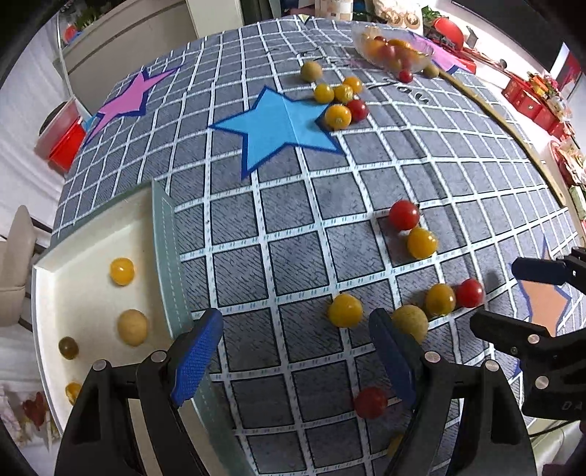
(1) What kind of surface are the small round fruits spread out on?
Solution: A dark grey tiled countertop
(2) Tell me how far it is between the grey checked table seen at (293, 204) and the surface at (150, 285). (Unit: m)
Solution: 0.12 m.
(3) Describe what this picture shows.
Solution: Black gripper parts reach over a tiled counter scattered with small red and yellow tomato-like fruits and star shapes, with a white tray on the left holding a few more of the fruits.
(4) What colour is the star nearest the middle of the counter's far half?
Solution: The star is blue.
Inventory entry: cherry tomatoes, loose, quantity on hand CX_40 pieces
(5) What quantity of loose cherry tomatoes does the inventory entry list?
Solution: CX_40 pieces
